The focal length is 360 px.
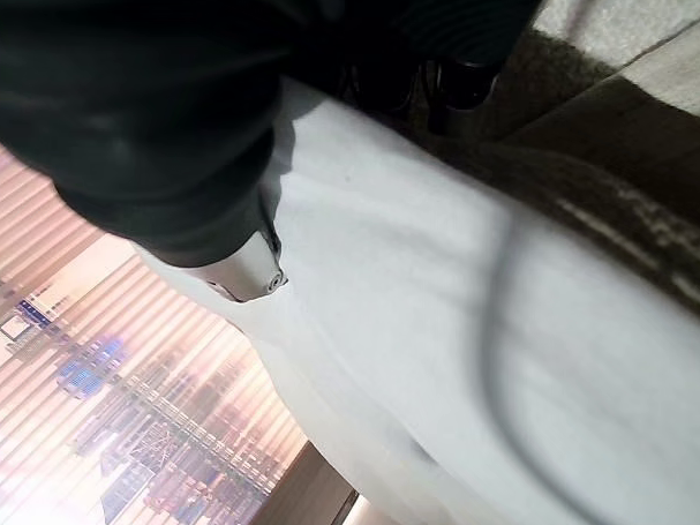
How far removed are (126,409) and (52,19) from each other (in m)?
1.070

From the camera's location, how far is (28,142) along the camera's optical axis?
0.063m

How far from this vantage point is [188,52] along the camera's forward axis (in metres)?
0.060

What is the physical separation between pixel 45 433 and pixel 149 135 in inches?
42.43

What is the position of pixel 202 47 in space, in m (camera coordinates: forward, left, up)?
(0.061, 0.025, 0.036)

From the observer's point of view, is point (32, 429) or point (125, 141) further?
point (32, 429)

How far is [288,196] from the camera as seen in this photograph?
0.074m

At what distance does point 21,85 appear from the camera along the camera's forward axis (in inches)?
2.09

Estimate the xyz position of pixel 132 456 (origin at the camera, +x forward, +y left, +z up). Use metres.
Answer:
(0.866, 0.543, -0.482)

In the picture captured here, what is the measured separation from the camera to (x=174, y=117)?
6.5 cm

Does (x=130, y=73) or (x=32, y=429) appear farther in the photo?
(x=32, y=429)

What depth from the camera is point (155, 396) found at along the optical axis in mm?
924

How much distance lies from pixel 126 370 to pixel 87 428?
0.151m

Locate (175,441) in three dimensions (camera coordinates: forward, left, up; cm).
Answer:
(92.2, 45.8, -47.0)

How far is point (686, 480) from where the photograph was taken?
0.067 m

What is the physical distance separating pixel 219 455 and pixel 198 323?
0.365 metres

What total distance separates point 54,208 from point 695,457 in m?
1.194

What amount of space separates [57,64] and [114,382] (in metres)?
1.059

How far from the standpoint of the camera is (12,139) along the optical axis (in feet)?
0.207

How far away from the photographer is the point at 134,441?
877mm

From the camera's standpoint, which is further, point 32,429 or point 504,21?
point 32,429
